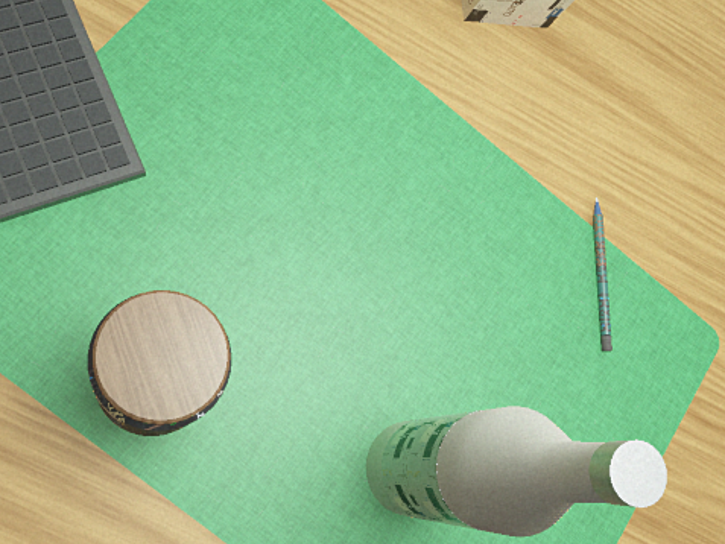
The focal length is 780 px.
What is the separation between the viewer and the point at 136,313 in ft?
1.54

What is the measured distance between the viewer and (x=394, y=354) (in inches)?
25.92

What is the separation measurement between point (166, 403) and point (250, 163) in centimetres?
26.2

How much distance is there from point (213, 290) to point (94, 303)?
3.59 inches

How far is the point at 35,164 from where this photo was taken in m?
0.59

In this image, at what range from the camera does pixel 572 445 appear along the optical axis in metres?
0.40

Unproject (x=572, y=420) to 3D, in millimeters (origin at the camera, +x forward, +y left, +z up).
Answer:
(693, -185, -131)

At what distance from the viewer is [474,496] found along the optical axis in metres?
0.45

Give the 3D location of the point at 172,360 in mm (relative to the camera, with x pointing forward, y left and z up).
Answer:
(469, 115, -54)

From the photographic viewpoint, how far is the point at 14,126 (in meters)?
0.59

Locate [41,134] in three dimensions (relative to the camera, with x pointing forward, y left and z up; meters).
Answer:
(0.597, 0.247, 0.106)

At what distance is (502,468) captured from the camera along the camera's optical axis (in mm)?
433

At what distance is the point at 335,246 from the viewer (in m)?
0.67

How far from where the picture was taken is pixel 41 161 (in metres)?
0.59
